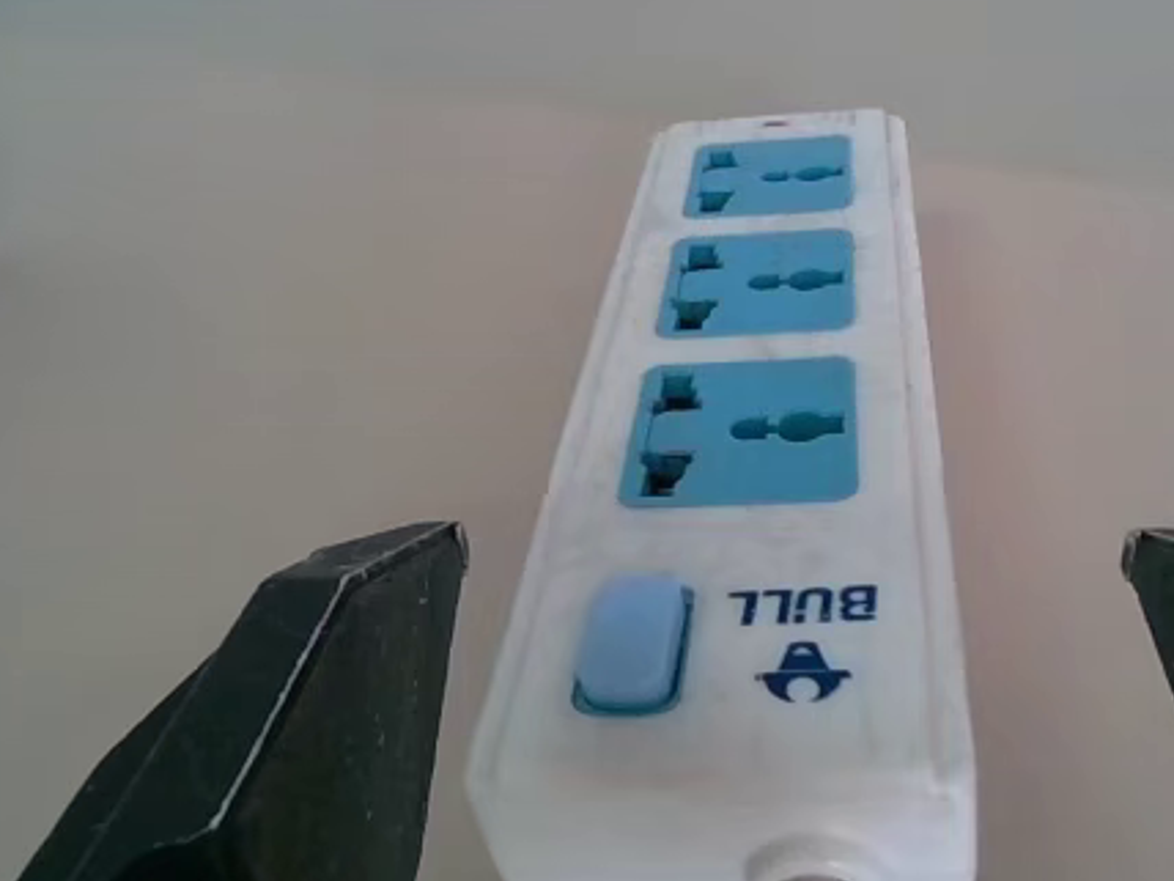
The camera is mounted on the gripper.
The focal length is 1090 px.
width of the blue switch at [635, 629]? I'd estimate 1.2 cm.
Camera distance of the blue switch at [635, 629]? 12.7 cm, roughly.
